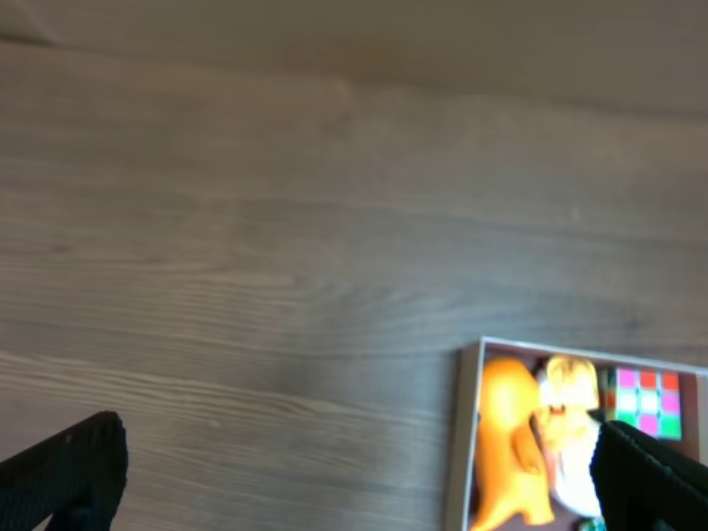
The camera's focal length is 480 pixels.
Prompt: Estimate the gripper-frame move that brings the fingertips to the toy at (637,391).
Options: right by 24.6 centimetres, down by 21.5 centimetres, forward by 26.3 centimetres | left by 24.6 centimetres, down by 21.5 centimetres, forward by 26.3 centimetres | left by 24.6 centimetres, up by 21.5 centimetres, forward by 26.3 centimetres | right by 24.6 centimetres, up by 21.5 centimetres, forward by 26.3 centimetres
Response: right by 24.6 centimetres, down by 21.5 centimetres, forward by 26.3 centimetres

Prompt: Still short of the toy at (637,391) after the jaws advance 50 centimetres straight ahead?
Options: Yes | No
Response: No

